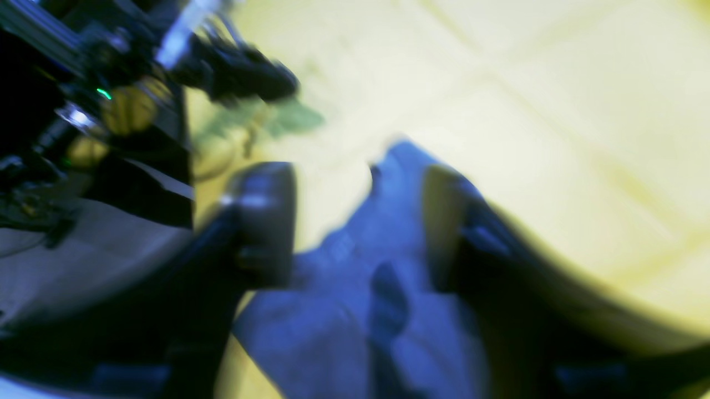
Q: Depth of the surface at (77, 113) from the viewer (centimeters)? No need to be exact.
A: 34 cm.
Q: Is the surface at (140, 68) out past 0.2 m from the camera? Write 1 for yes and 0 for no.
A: 1
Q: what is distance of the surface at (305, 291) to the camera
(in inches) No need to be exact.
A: 11 in.
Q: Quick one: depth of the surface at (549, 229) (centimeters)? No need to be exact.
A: 23 cm.
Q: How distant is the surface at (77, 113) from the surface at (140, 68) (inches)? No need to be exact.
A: 3 in.
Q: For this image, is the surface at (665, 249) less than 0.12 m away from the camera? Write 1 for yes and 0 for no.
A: 0
